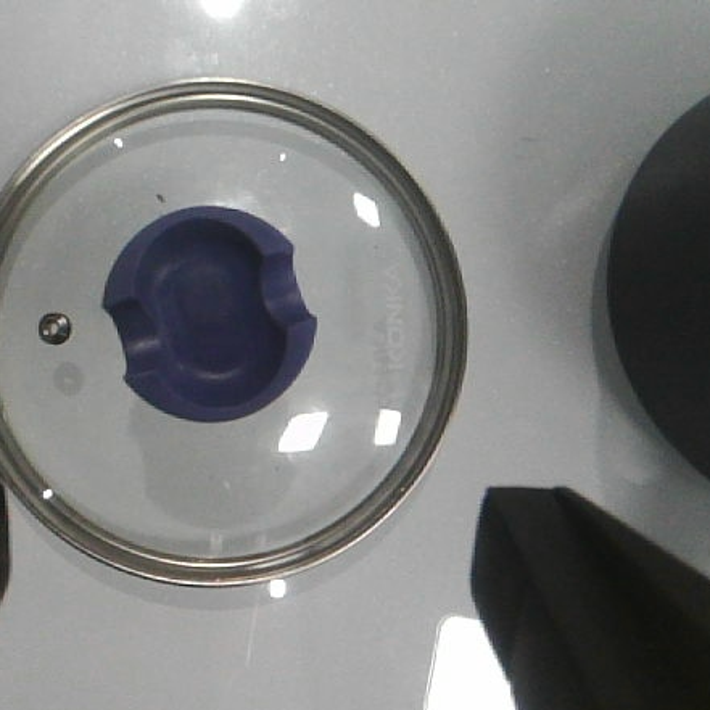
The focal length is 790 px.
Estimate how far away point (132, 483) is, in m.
0.278
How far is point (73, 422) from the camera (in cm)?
27.9
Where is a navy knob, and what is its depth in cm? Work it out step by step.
Position in the image: (206, 309)
Opposite edges: (176, 211), (241, 415)
Size in pixels = √((241 − 176)² + (415 − 211)²) = 214 px
Actual size ≈ 6.2 cm
Distance = focal length × actual size / size in pixels = 790 × 6.2 / 214 = 22.9 cm
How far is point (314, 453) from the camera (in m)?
0.280
